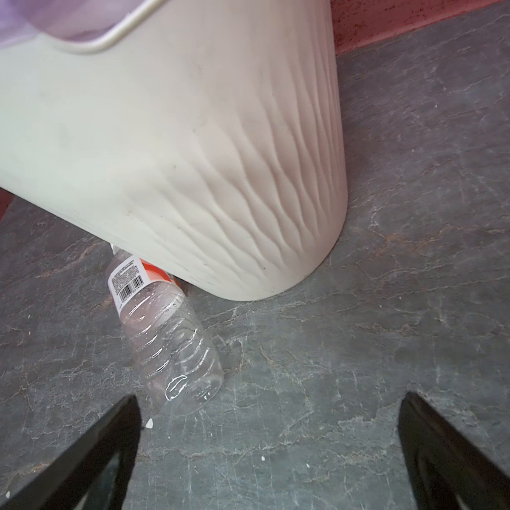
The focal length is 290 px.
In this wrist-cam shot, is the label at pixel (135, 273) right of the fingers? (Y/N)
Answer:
N.
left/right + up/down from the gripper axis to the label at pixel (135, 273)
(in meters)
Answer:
The in-plane displacement from the gripper axis to the label at pixel (135, 273) amounts to 0.133 meters left and 0.071 meters down.
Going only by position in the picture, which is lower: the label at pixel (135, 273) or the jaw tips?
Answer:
The jaw tips are lower in the picture.
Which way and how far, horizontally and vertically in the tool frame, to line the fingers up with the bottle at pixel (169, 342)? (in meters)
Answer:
It's 0.081 meters left and 0.095 meters down in the gripper's frame.
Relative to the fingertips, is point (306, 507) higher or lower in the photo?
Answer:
In the photo, point (306, 507) appears lower than the fingertips.
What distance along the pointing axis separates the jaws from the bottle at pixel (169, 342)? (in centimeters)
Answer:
About 12.8 centimeters.
